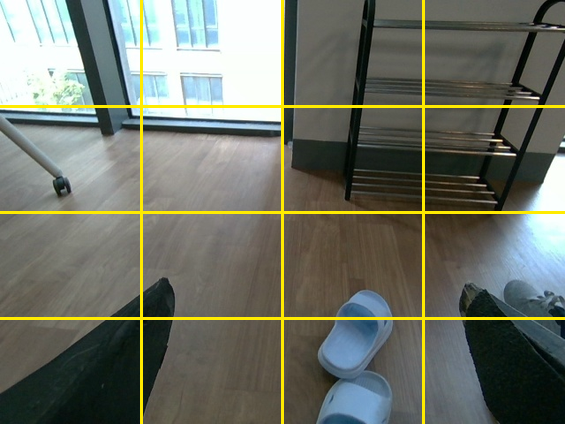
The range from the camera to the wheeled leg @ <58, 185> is 1231mm.
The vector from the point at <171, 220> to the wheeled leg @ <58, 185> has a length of 507mm.
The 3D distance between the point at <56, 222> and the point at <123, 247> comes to 290mm.
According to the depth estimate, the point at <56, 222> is 1051mm from the camera.
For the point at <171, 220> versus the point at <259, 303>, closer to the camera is the point at <259, 303>.
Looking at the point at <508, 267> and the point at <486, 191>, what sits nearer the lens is the point at <508, 267>.
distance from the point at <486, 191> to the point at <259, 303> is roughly 916mm
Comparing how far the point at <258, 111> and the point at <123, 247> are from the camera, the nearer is the point at <123, 247>.
